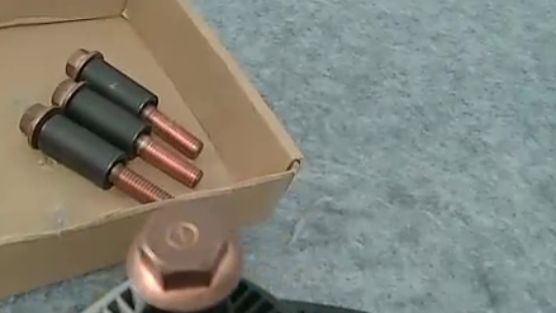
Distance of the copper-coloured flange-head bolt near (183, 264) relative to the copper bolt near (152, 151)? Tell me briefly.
distance from the copper bolt near (152, 151) to the copper-coloured flange-head bolt near (183, 264) is roughly 167mm
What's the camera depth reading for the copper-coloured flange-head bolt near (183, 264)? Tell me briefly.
The copper-coloured flange-head bolt near (183, 264) has a depth from the camera of 111mm.
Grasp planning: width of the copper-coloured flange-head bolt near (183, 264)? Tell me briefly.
In reality, the copper-coloured flange-head bolt near (183, 264) is 22mm wide.
